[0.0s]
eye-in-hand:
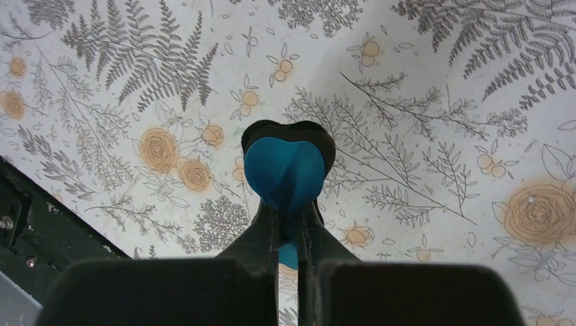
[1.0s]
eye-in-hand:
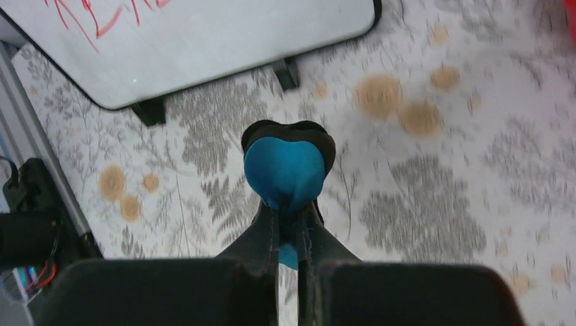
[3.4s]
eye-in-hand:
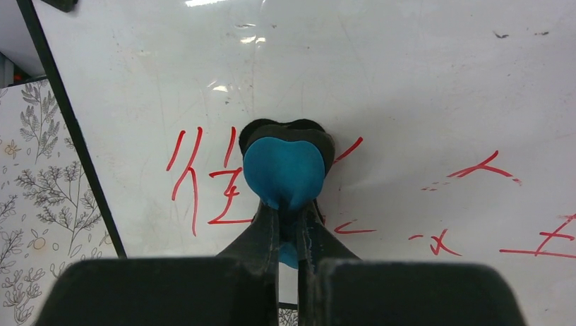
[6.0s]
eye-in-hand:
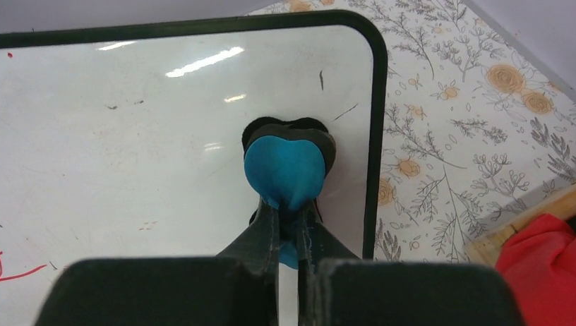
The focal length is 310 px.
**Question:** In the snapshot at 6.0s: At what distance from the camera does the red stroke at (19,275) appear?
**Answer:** 17.5 centimetres

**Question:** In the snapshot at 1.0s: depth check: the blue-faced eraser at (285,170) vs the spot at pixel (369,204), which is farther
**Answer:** The spot at pixel (369,204)

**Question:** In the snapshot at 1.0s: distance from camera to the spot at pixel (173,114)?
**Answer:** 33.2 centimetres

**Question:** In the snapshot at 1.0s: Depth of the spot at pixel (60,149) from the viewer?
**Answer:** 38.4 centimetres

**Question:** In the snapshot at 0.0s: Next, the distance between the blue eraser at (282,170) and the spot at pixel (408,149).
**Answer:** 12.9 centimetres

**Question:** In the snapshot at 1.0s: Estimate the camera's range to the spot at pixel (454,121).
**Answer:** 24.3 centimetres

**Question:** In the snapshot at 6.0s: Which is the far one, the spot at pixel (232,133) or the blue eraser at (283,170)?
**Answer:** The spot at pixel (232,133)

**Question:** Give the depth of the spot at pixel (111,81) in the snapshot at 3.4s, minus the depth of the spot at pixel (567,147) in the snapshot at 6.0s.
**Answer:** -16.6 centimetres

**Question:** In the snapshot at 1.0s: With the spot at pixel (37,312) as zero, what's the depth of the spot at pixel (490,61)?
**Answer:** -12.6 centimetres

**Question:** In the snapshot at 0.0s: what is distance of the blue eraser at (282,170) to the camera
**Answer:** 11.4 centimetres

